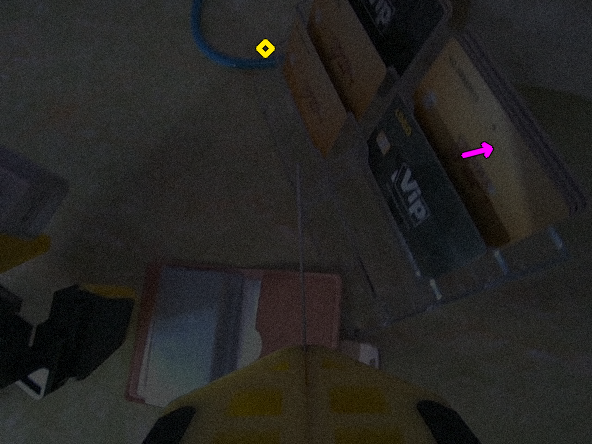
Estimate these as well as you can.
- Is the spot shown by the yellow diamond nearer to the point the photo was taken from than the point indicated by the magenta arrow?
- no
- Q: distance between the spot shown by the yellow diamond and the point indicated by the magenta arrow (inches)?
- roughly 9 inches
